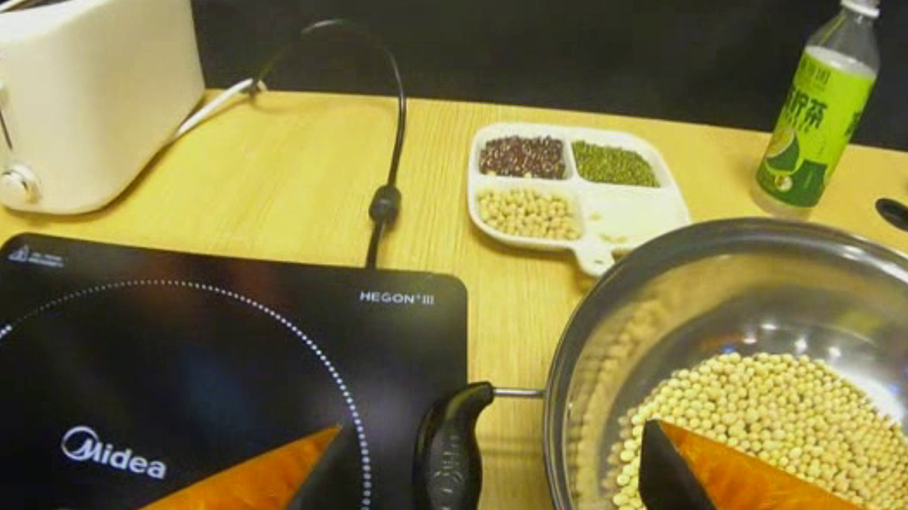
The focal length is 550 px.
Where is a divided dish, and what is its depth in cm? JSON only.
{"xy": [564, 184], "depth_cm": 36.8}
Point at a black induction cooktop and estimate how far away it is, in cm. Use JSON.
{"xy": [179, 401], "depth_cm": 16.4}
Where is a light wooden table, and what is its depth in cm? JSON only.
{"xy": [281, 178], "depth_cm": 36.7}
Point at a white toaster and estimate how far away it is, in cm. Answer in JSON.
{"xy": [83, 76], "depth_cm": 25.7}
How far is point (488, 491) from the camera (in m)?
0.18
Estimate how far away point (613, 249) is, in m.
0.31
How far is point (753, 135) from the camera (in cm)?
49.9
